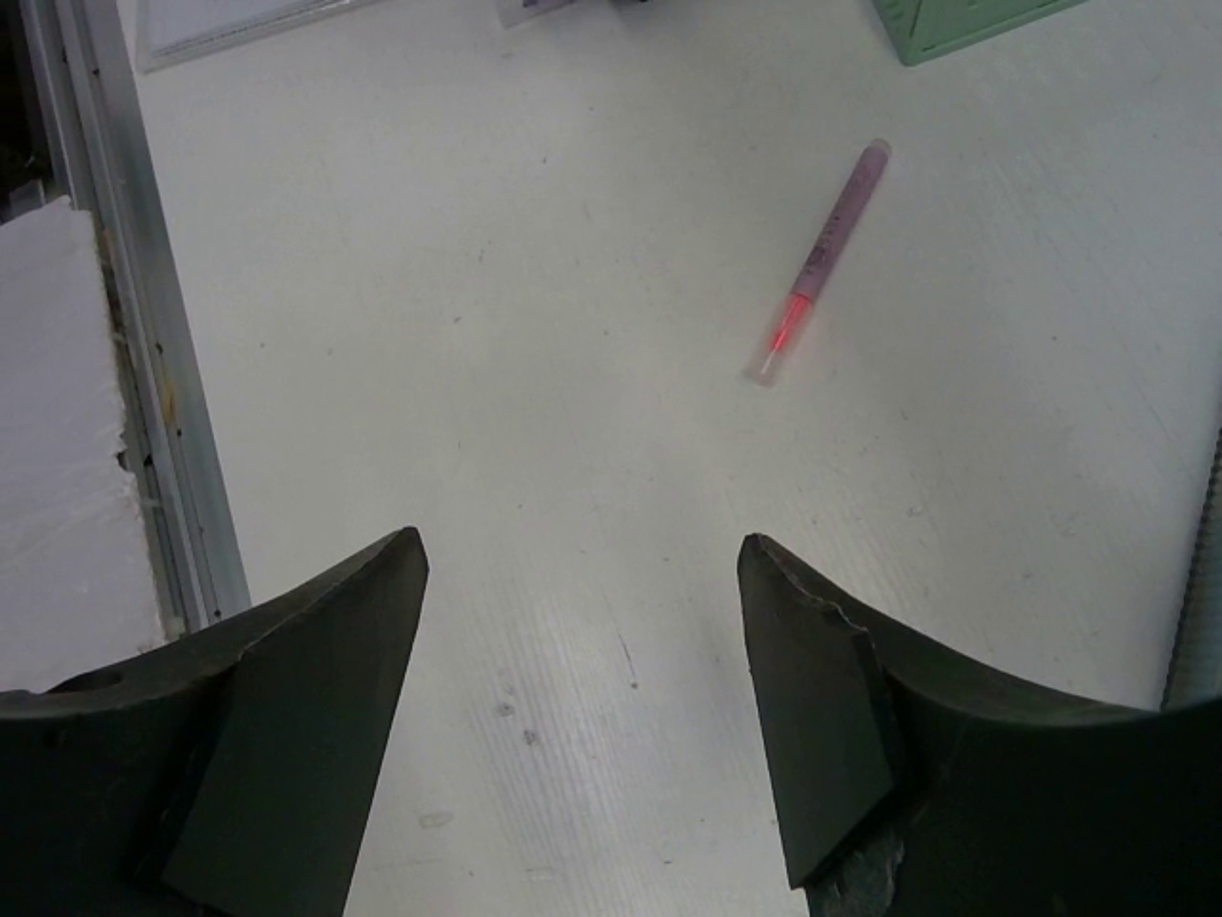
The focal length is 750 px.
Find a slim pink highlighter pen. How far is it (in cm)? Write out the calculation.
Position in the image: (867, 170)
Opposite edges: (759, 380), (884, 141)
Apparent size = √((884 − 759)² + (380 − 141)²) = 270 px
True size ≈ 12.4 cm
Depth = focal length × true size / apparent size = 750 × 12.4 / 270 = 34.4 cm
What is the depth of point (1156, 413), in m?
0.289
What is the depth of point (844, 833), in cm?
8.6
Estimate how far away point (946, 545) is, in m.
0.293
